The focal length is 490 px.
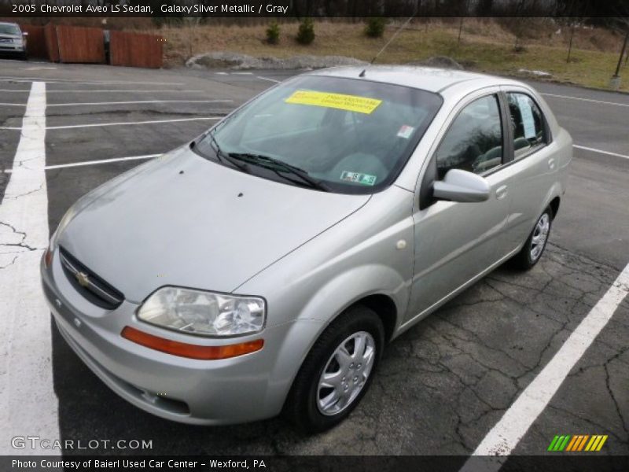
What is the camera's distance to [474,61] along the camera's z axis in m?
29.8

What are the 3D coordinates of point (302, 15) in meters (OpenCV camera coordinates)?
(-1.13, -20.36, 44.94)

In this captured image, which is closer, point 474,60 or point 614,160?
point 614,160

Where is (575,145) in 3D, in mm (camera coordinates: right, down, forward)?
(5212, -1810, 9703)

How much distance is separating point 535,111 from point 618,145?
7.75 metres

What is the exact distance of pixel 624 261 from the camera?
4516 mm

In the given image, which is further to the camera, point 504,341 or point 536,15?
point 536,15

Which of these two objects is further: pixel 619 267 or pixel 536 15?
pixel 536 15

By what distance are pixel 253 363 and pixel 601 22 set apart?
174ft

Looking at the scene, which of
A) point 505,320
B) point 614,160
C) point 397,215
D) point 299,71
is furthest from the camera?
point 299,71

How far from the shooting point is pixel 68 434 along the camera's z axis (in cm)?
224

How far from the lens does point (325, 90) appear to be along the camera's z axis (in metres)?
3.15

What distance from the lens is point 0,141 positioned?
22.2 feet

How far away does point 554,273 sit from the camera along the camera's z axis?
4.21m

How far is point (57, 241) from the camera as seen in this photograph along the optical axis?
2.46 meters

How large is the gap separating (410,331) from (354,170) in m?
1.25

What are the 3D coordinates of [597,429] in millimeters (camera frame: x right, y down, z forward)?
(1473, 1010, 2537)

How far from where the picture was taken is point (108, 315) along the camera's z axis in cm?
200

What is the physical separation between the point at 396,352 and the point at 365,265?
39.8 inches

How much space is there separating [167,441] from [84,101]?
10038 mm

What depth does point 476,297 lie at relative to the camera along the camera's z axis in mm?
3723

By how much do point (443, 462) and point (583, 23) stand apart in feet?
163

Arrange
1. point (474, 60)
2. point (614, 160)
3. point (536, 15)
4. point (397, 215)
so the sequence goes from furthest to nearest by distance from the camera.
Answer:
point (536, 15) > point (474, 60) > point (614, 160) > point (397, 215)
